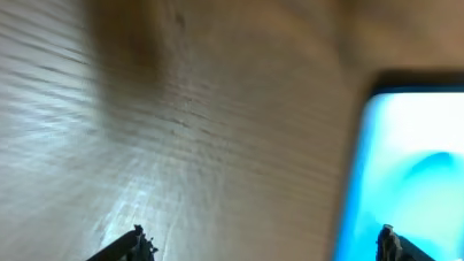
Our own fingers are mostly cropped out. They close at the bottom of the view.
<question>Tell me the gap between the fingertips and the phone. Give it in cm. Reply in plain English.</question>
<answer>About 8.1 cm straight-line.</answer>
